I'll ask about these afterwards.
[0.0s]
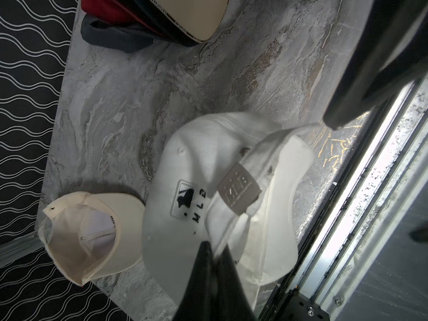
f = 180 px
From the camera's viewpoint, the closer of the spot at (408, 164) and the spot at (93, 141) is the spot at (408, 164).
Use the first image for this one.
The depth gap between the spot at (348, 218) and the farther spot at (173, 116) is 8 cm.
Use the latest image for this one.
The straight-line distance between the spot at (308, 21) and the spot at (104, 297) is 85 cm.
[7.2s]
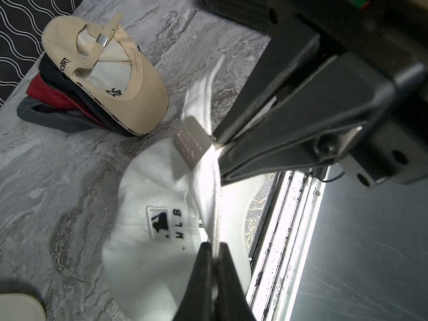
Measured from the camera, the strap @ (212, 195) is 10 cm away.
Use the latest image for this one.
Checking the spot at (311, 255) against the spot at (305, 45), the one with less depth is the spot at (305, 45).
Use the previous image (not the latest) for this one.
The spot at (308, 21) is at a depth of 29 cm.
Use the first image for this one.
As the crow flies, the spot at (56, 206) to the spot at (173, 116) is 37 cm.
